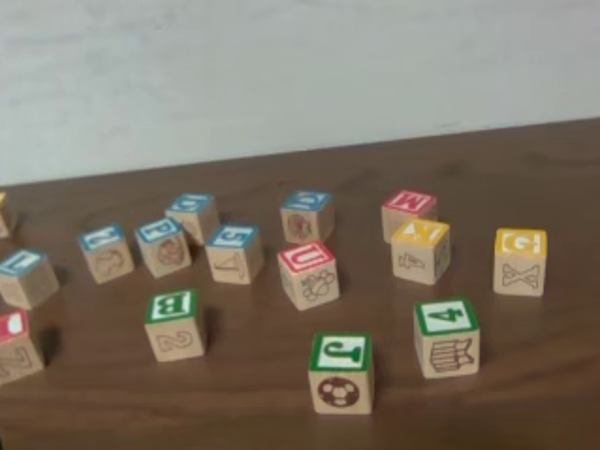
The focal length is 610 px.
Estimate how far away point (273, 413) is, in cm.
32.8
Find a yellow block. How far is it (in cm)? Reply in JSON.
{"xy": [518, 241], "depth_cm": 37.7}
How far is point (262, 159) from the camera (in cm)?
62.1
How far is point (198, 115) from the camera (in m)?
0.61
